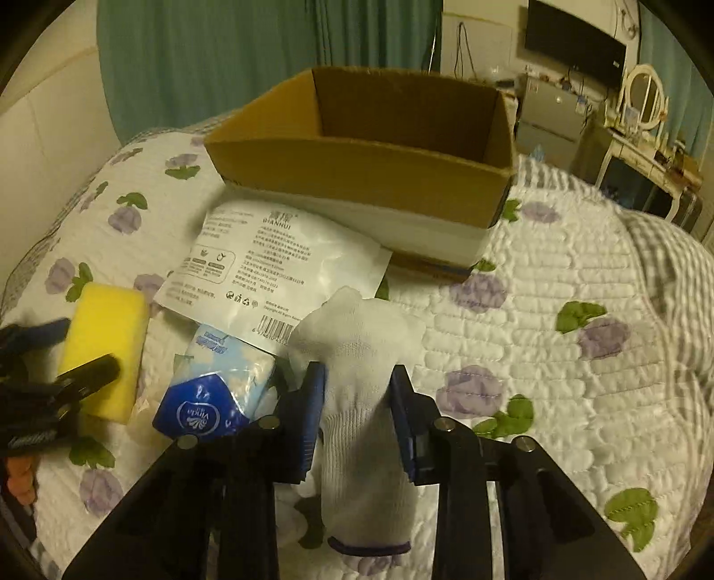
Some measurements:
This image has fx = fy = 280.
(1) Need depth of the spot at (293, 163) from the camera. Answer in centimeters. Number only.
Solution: 15.7
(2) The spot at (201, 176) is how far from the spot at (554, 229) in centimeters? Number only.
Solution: 40.4
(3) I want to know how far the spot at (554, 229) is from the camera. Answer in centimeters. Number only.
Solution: 21.1
